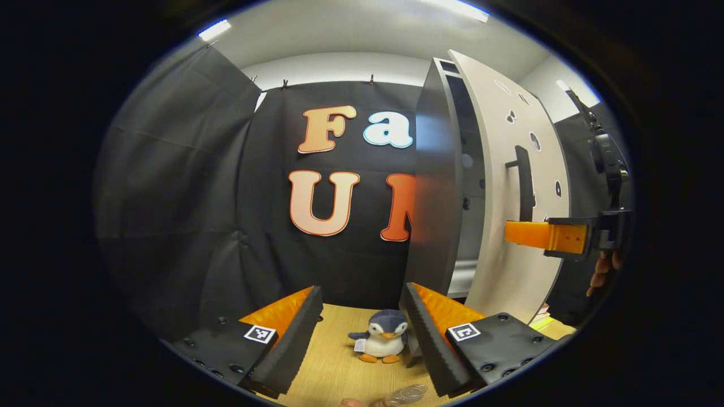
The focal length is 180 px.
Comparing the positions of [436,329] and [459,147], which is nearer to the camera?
[436,329]

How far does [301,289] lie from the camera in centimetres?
73.2

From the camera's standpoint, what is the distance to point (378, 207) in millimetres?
702

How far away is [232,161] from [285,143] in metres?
0.288

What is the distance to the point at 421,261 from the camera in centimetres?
41.8

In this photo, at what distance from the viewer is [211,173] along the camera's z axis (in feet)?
1.848

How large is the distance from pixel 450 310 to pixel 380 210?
2.012 feet

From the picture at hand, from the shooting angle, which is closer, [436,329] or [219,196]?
[436,329]

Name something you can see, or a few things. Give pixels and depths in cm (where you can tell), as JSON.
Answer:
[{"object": "plush penguin", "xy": [383, 337], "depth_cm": 32.3}, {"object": "cabinet door", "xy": [509, 198]}, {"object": "clear plastic bottle", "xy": [403, 395]}, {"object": "wooden table", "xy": [334, 367]}]

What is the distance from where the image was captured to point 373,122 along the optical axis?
77.3 centimetres

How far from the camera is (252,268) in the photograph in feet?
2.339

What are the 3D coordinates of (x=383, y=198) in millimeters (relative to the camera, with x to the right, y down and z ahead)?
(88, -38, 704)

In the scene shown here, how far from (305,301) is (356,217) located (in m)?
0.601

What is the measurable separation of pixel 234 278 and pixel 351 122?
39.44 inches

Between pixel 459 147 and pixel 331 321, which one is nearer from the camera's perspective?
pixel 459 147

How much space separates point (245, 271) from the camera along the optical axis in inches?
27.17

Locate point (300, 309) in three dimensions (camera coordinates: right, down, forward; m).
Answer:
(-0.042, 0.080, 0.101)

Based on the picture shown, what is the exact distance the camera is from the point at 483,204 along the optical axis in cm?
52.1
